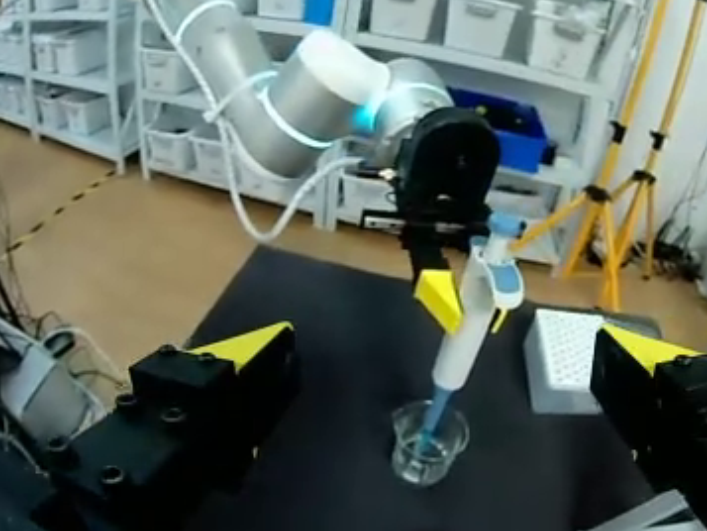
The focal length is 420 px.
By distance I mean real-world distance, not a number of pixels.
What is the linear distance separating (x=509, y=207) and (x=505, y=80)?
0.67m

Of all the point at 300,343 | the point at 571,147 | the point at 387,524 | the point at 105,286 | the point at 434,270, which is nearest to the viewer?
the point at 434,270

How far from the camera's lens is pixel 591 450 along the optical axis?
405 mm

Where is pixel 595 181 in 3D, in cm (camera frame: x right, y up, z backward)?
(101.6, 33.4, -153.0)

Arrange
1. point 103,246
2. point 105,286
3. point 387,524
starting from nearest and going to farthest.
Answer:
1. point 387,524
2. point 105,286
3. point 103,246

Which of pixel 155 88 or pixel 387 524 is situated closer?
pixel 387 524

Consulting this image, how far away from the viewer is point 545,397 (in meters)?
0.44

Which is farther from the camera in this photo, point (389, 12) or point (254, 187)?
point (254, 187)

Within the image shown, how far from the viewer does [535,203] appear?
6.260 ft

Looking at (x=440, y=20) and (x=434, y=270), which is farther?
(x=440, y=20)

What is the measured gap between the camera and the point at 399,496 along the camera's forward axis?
1.246 ft

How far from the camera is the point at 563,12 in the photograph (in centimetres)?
114.4

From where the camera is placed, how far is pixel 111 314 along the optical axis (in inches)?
58.67

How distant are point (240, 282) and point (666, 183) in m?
2.35

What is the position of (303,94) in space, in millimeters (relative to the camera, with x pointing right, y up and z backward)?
(-54, 166, -390)

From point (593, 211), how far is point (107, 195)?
251.7cm

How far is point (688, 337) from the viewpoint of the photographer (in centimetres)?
152.8

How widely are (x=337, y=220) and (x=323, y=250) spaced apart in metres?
0.22

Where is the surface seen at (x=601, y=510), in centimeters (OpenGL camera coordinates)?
(24.0, -28.5, -34.1)

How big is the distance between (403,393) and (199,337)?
10.48 inches

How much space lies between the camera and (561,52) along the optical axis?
128.0 cm

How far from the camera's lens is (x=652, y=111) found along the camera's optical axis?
1672mm

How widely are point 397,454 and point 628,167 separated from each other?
7.246ft
